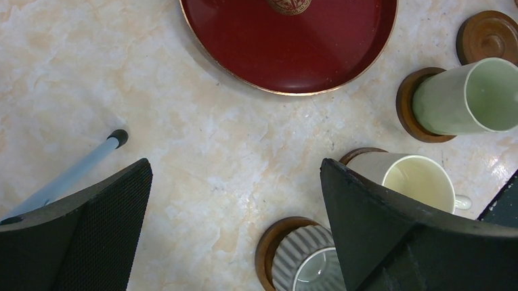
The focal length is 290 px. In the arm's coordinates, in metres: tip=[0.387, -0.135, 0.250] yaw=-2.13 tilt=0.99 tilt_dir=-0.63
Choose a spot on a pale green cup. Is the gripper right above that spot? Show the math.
Pale green cup: pixel (464, 101)
Spot straight below the gripper: (217, 165)
Gap right in the image ≈ 0.272 m
Gap up in the image ≈ 0.070 m
Image right, in the arm's axes = (cos(yaw), sin(yaw)) = (cos(-2.13), sin(-2.13)) = (-0.531, -0.848)
Image up, in the arm's axes = (-sin(yaw), cos(yaw)) = (0.848, -0.531)
Move = gap right * image right + gap up * image up = 0.272 * (-0.531, -0.848) + 0.070 * (0.848, -0.531) = (-0.085, -0.268) m
Target = tip + move = (0.387, -0.135) + (-0.085, -0.268) = (0.302, -0.403) m
Distance to move = sqrt((-0.085)^2 + (-0.268)^2) = 0.281 m
Lined up (within 0.02 m)? 0.281 >= 0.02, so no
